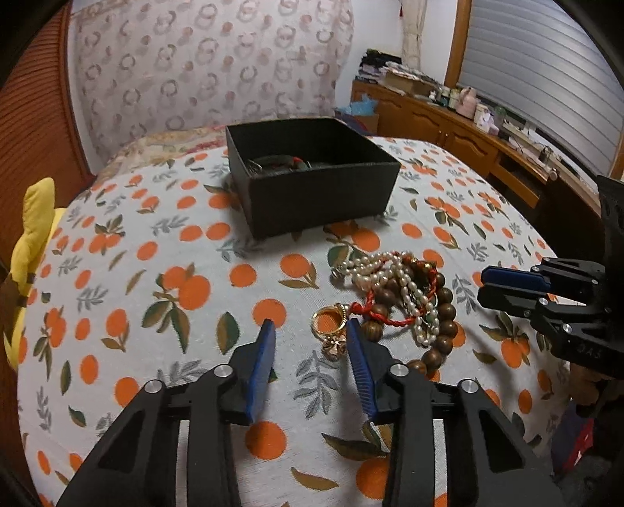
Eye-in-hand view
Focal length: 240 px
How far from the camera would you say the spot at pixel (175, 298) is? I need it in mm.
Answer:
The camera is 143 mm from the spot at pixel (175, 298).
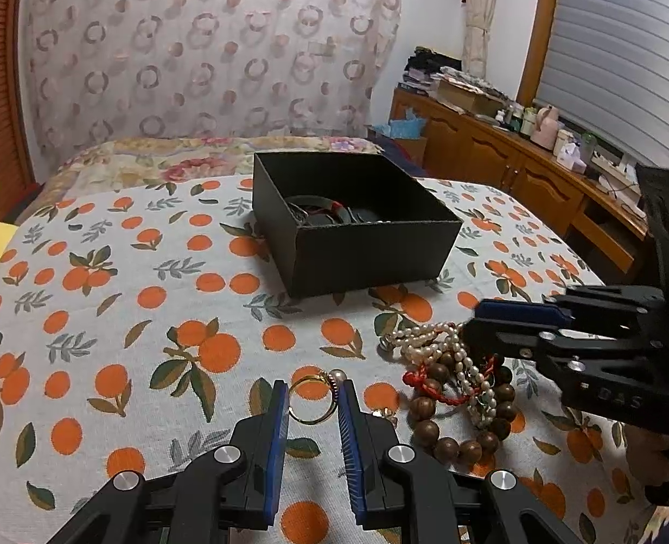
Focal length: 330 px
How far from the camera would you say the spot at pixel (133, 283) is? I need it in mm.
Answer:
The camera is 206 mm from the spot at pixel (133, 283).
